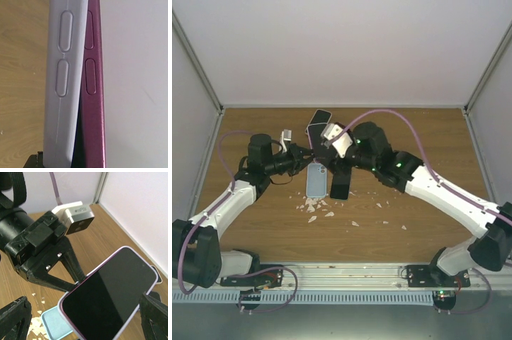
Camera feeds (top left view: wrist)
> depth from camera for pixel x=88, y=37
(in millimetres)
roughly 88 mm
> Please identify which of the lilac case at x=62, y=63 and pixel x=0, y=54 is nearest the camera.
the lilac case at x=62, y=63
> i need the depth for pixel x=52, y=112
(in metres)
roughly 0.071 m
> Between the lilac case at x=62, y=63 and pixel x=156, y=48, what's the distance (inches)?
roughly 29.1 in
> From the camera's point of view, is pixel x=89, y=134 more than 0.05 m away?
yes
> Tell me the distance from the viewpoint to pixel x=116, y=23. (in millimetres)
roughly 788 mm
